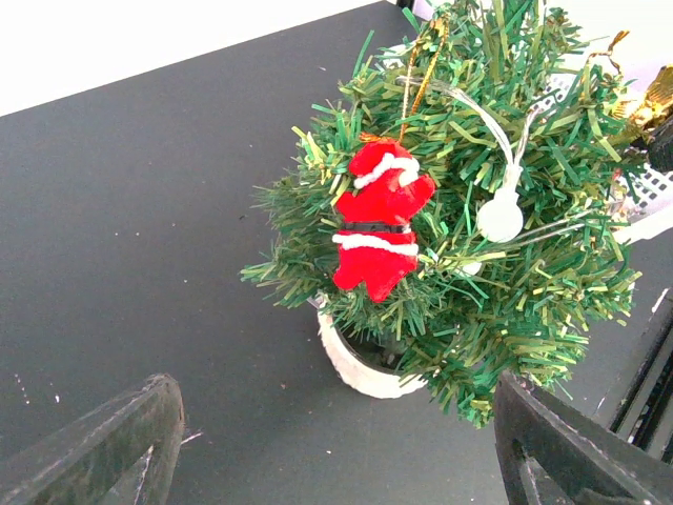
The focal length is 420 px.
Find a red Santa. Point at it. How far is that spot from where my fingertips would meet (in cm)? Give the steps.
Where the fingertips would meet: at (340, 398), depth ≈ 9.6 cm
Red Santa: at (376, 239), depth ≈ 14.5 cm
Forward = object depth - fingertip depth = 14.5 - 9.6 = 4.9 cm
Right of the fingertips ≈ 1.3 cm
Down from the fingertips ≈ -3.9 cm
Total distance = √(forward² + right² + down²) = √(4.9² + 1.3² + (-3.9)²) = 6.4 cm
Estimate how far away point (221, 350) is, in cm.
35.6
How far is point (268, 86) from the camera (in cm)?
60.9
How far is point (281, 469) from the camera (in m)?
0.304
